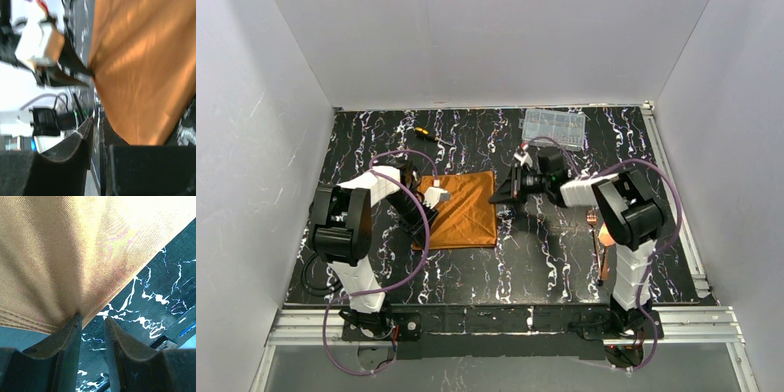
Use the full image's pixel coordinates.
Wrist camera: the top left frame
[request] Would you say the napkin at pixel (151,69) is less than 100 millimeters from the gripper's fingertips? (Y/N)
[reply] Y
